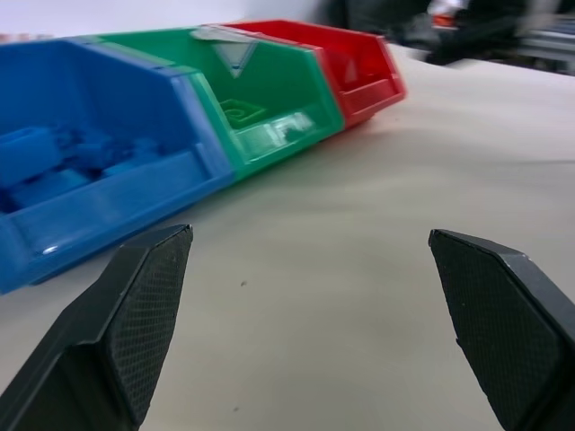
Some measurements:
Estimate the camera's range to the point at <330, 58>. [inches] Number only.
11.8
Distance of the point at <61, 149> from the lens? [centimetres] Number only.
24.4
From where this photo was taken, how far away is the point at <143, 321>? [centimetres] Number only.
6.8
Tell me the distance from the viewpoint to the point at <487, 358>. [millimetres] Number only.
74
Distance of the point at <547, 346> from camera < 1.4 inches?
No
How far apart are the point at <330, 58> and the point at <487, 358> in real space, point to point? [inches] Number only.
11.0
